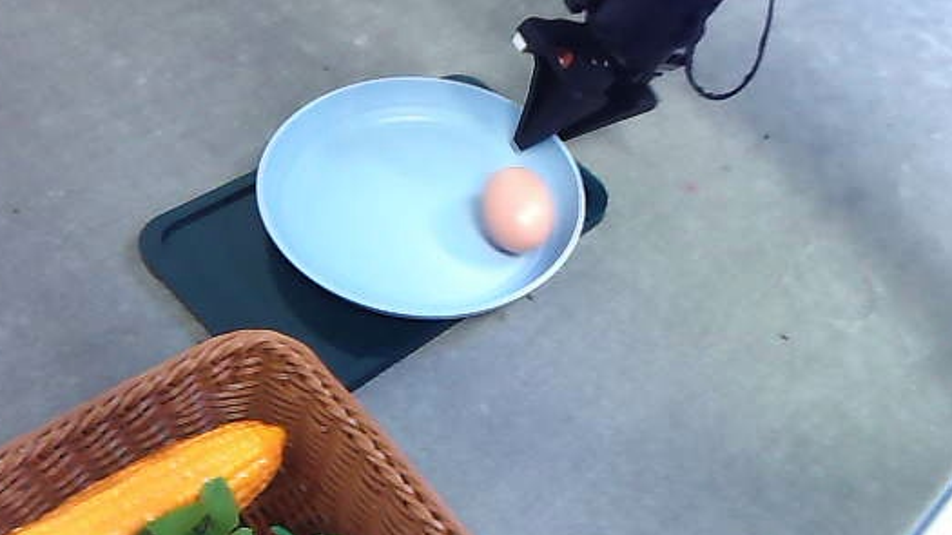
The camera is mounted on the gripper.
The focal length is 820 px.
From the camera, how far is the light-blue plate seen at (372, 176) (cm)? 55.3 cm from the camera.
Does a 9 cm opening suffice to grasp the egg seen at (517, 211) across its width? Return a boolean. True
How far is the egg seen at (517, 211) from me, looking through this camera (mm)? I'd estimate 519 mm.
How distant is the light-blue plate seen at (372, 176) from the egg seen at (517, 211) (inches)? roughly 4.3 in
